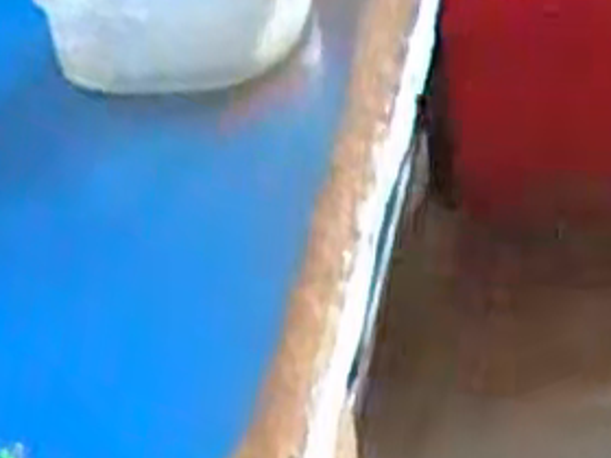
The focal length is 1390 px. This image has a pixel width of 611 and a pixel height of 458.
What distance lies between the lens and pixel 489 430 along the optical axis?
4.649ft

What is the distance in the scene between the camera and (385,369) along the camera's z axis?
143.4 centimetres

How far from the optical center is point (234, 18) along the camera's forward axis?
907mm

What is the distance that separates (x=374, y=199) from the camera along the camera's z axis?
78.4 cm

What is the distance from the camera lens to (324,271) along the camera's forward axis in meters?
0.689

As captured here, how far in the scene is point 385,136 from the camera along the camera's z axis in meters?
0.826

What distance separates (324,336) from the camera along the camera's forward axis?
67.4cm

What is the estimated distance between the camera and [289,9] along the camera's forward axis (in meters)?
0.953
